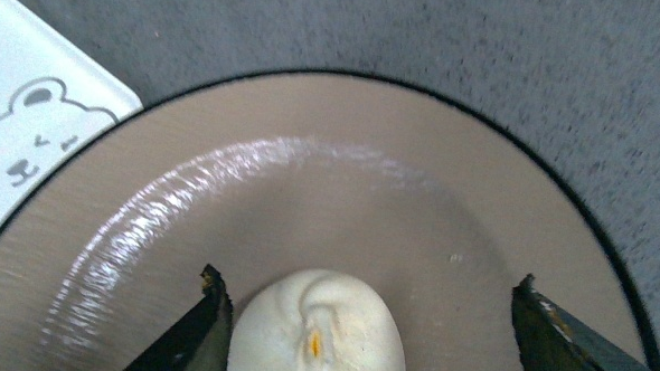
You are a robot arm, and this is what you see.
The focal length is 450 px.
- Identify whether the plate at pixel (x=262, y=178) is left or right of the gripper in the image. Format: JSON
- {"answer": "left"}
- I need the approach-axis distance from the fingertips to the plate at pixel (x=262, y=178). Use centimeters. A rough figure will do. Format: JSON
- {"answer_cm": 9}
